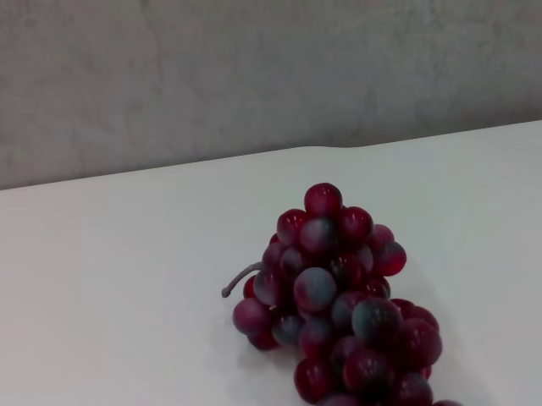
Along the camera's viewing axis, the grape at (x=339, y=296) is 8.7 inches out.
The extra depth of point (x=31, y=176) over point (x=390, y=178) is 3.4 inches.
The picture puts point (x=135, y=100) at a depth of 18.9 inches.
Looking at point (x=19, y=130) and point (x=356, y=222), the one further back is point (x=19, y=130).
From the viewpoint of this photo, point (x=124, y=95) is 18.8 inches away.
